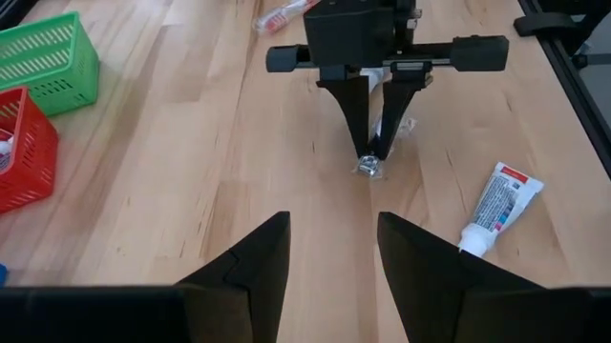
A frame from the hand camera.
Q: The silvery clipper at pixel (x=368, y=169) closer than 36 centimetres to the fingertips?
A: yes
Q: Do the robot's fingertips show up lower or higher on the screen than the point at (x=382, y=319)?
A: higher
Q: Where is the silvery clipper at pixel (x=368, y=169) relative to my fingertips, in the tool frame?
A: right 4.3 centimetres / down 3.4 centimetres / forward 16.4 centimetres
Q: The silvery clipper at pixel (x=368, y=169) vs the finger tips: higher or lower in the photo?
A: higher
